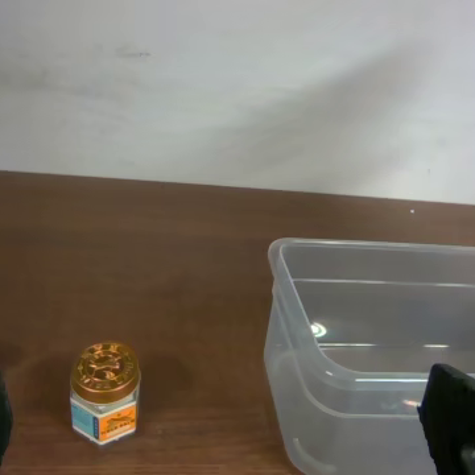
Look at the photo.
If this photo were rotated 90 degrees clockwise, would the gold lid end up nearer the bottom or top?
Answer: Top
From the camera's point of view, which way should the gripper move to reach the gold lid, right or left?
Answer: Left
